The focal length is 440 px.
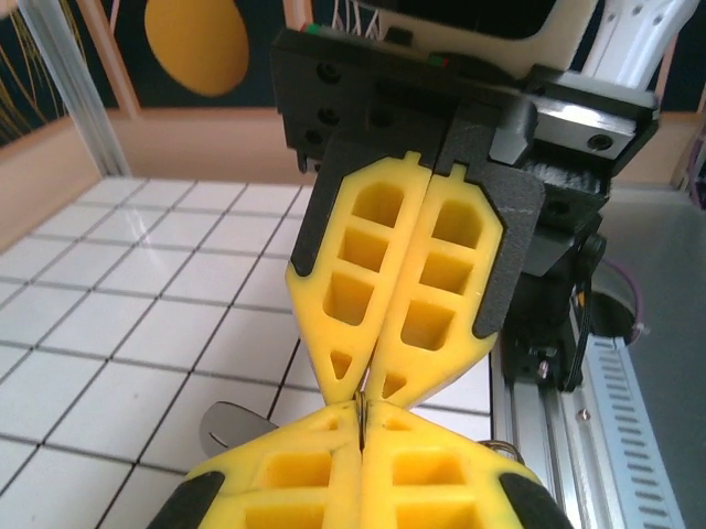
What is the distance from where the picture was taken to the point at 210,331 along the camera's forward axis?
494 mm

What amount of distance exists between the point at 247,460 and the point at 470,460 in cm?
3.5

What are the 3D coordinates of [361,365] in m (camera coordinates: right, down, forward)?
(0.002, 0.022, 0.099)

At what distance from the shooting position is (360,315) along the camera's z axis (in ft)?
0.360

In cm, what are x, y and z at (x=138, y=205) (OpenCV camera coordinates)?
(-35.9, -10.4, 73.4)

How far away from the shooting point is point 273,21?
25.82 inches

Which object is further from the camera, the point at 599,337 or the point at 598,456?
the point at 599,337

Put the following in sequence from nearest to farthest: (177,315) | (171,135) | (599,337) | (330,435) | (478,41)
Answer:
(330,435), (478,41), (599,337), (177,315), (171,135)

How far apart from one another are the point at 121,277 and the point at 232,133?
0.338 m

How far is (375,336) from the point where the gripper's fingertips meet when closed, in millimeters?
20

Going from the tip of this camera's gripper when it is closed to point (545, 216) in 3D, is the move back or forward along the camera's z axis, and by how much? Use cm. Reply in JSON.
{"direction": "forward", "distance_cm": 4.4}

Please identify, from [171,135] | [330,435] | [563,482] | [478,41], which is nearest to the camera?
[330,435]

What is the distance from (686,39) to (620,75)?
0.316 meters

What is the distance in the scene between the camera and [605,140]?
0.117 metres

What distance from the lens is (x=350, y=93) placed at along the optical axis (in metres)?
0.117

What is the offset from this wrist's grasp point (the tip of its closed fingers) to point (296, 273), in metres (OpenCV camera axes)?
(-0.014, -0.033, 0.009)

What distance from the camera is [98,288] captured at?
0.568 m

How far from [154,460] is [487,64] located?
40.1cm

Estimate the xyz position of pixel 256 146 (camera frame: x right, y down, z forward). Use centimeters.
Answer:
(-17.1, -21.9, 78.8)

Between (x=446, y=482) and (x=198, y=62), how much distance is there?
2.609 feet

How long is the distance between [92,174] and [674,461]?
97.7 centimetres

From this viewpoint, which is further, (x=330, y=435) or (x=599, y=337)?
(x=599, y=337)

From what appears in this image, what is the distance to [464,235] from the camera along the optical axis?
10.8 centimetres

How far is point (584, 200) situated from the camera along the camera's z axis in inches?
4.99

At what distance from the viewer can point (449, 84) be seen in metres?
0.108

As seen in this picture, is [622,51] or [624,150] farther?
[622,51]

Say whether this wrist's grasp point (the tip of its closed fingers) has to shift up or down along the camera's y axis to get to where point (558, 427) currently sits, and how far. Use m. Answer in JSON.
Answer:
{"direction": "down", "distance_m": 0.104}
